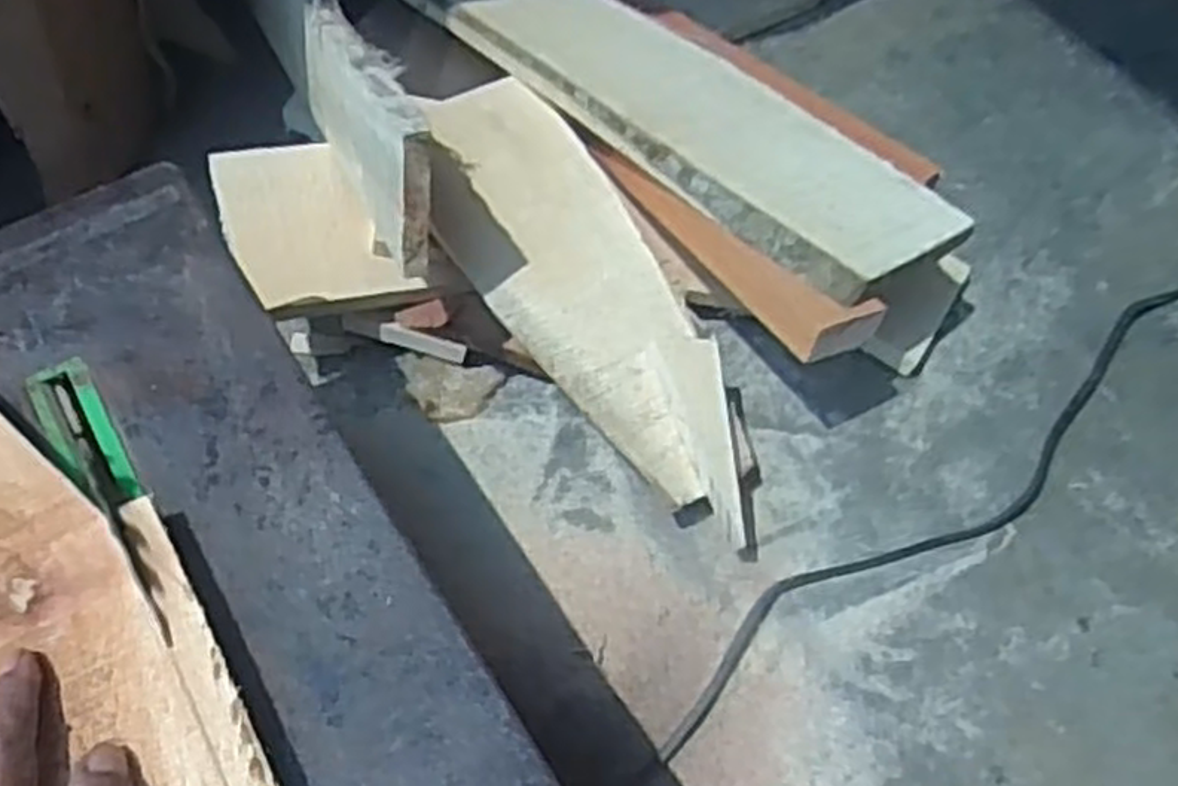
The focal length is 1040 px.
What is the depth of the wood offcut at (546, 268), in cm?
76.9
